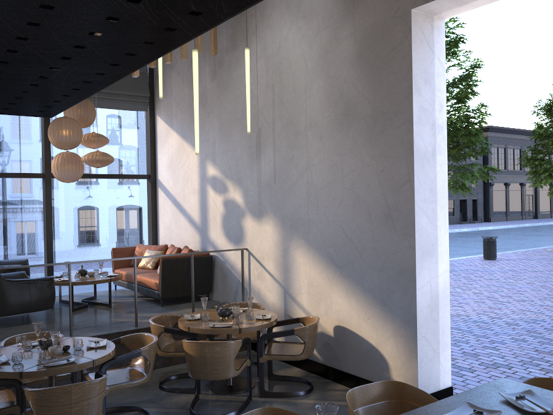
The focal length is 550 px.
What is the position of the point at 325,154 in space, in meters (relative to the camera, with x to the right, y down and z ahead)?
(0.55, -0.60, 6.18)

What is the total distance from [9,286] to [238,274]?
2.92 m

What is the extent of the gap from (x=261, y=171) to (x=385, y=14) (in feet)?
8.86

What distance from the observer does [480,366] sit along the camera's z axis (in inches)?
263

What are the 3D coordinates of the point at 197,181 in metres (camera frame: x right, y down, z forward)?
(-1.27, -0.42, 8.80)

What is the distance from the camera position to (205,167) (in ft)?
28.0

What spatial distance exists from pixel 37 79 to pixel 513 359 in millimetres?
7142

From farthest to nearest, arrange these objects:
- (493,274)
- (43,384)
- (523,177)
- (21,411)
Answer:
(523,177), (493,274), (43,384), (21,411)

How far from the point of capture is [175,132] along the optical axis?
9.42 metres

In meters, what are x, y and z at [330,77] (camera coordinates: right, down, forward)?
(0.60, -1.45, 6.08)

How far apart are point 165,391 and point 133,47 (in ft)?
18.4

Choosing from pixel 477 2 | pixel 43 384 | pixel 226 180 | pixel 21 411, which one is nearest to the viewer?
pixel 21 411

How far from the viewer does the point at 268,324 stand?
19.0 ft

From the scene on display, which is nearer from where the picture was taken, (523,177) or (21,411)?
(21,411)

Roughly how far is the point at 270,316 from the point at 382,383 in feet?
10.3

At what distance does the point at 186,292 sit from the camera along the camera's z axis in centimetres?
812

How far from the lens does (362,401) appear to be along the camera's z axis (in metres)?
2.88

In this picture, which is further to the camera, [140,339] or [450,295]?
[450,295]

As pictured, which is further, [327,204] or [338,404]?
[327,204]

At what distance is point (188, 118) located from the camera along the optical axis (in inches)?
354

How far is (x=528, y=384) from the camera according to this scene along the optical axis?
8.83 ft

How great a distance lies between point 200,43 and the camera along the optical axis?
24.9 ft

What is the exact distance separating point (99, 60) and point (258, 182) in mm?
6313
